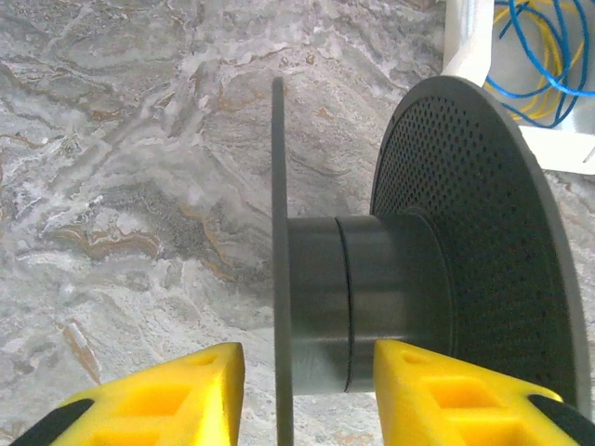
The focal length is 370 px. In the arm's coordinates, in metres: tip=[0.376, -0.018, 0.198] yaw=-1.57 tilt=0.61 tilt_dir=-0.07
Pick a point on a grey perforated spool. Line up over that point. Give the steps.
Grey perforated spool: pixel (372, 289)
Going straight down, the gripper lands at: (304, 347)
Error right in the picture ≈ 0.022 m
Error up in the picture ≈ 0.018 m
Picture right, in the arm's axes = (cos(yaw), sin(yaw)) = (cos(-1.57), sin(-1.57)) = (0.001, -1.000)
Picture up, in the arm's axes = (-sin(yaw), cos(yaw)) = (1.000, 0.001)
Move = error right · picture right + error up · picture up = 0.022 · (0.001, -1.000) + 0.018 · (1.000, 0.001) = (0.018, -0.022) m
New position = tip + move = (0.376, -0.018) + (0.018, -0.022) = (0.394, -0.040) m
Distance to move = √(0.018² + (-0.022)²) = 0.028 m
Lined up already (within 0.02 m)? 0.028 ≥ 0.02, so no
